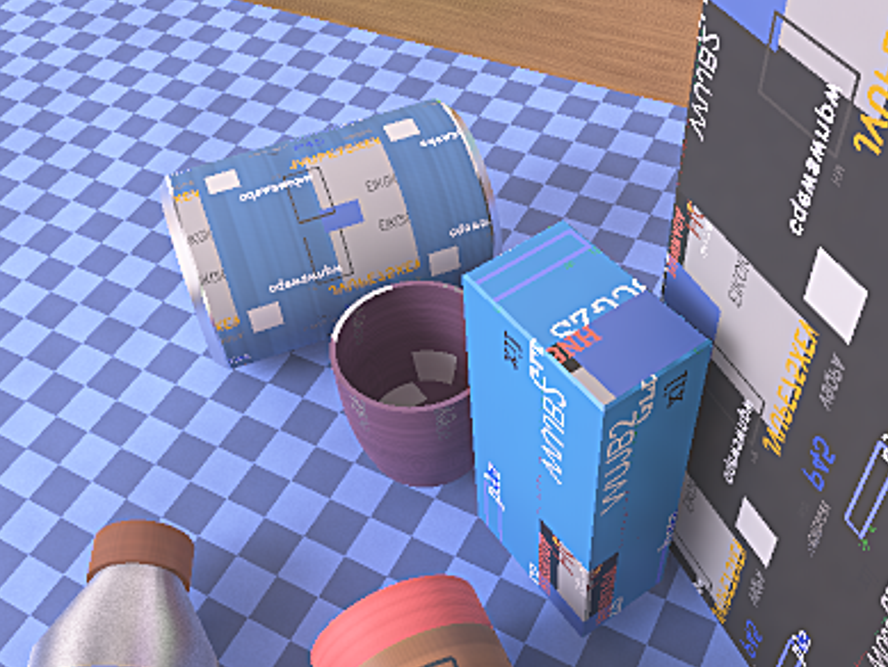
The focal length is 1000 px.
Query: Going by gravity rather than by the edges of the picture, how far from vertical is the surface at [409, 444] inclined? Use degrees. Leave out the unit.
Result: 3
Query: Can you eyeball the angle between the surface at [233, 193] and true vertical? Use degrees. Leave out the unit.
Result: 81
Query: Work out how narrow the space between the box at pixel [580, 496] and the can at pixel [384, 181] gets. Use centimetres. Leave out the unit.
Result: 6.7
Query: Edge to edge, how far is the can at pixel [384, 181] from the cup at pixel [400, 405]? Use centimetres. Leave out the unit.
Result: 1.2
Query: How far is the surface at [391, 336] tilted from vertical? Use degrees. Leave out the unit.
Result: 4
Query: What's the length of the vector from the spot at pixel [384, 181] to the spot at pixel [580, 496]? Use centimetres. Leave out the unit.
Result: 13.9
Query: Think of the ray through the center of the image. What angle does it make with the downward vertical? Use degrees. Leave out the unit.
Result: 41
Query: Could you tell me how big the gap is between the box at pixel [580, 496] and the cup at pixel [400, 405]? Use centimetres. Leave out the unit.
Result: 0.9
